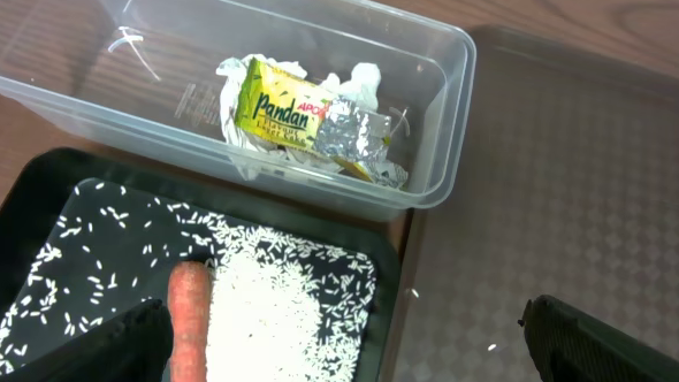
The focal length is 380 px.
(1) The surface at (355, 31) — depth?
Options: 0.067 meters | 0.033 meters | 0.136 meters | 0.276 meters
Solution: 0.276 meters
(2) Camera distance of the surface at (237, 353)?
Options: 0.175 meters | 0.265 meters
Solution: 0.265 meters
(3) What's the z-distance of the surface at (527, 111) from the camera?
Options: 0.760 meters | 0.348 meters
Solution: 0.348 meters
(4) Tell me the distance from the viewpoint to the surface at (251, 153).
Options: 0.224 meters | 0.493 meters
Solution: 0.224 meters
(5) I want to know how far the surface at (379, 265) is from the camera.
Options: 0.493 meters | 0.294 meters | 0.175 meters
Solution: 0.294 meters
